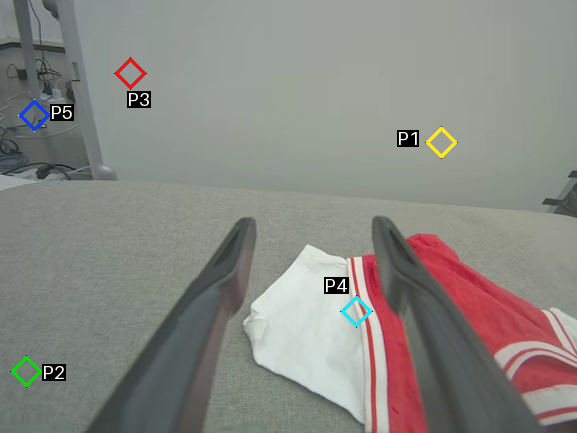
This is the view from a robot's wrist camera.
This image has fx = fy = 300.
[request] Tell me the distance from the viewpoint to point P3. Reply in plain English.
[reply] Roughly 0.540 metres from the viewpoint.
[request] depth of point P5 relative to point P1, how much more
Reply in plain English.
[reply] Roughly 0.755 metres farther from the camera.
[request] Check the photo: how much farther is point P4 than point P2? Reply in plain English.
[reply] Approximately 0.069 metres.
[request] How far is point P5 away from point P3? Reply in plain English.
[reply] 1.297 metres
